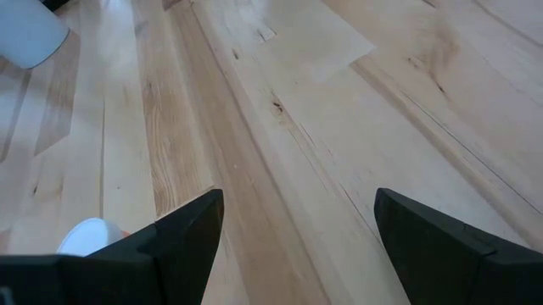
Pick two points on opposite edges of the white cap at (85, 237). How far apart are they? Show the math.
True size ~ 2.4 cm
Edge pixels: (57, 252), (114, 223)
Size in pixels = sqrt((114 - 57)**2 + (252 - 223)**2) = 64 px
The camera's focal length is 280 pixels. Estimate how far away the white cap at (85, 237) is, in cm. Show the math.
Depth = focal length * true size / size in pixels = 280 * 2.4 / 64 = 10.5 cm
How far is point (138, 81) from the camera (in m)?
0.270
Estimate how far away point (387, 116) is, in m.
0.149
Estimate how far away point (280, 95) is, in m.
0.187
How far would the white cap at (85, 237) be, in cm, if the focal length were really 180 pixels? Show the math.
Depth = focal length * true size / size in pixels = 180 * 2.4 / 64 = 6.8 cm
